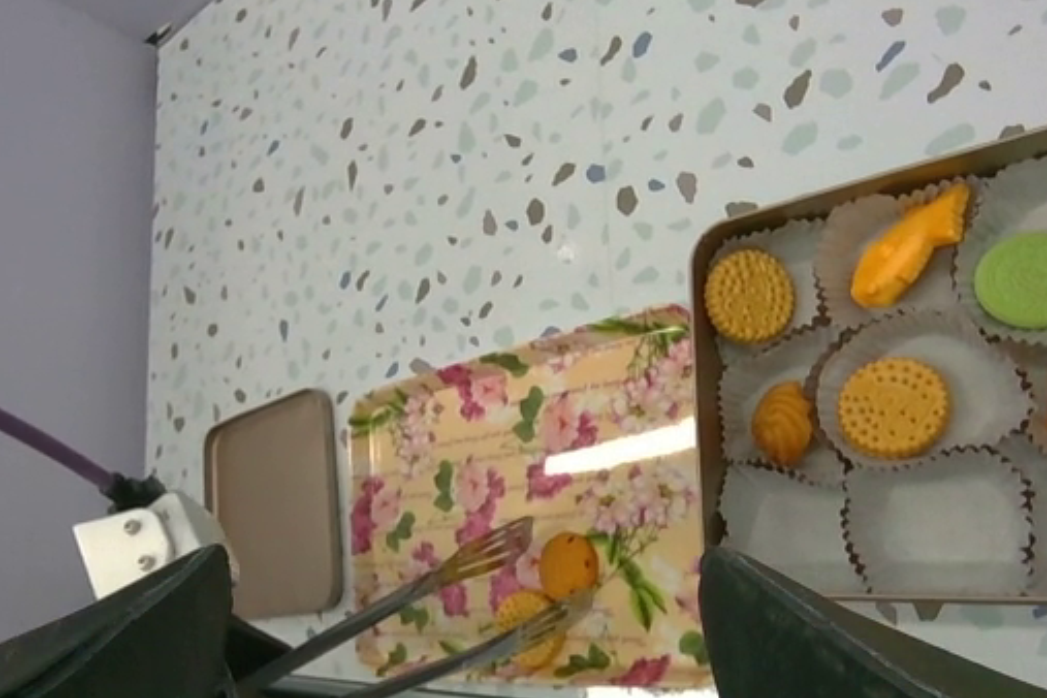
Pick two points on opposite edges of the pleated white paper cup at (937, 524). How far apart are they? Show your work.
Actual size ~ 6.2 cm
Opposite edges: (936, 460), (940, 598)
Size in pixels = sqrt((940 - 936)**2 + (598 - 460)**2) = 138 px
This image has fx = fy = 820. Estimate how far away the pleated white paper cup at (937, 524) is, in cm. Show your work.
Depth = focal length * actual size / size in pixels = 820 * 6.2 / 138 = 36.8 cm
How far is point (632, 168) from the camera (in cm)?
49.9
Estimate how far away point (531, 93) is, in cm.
55.8
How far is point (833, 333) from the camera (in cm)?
39.3
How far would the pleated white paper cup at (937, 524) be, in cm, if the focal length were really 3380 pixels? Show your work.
Depth = focal length * actual size / size in pixels = 3380 * 6.2 / 138 = 151.9 cm
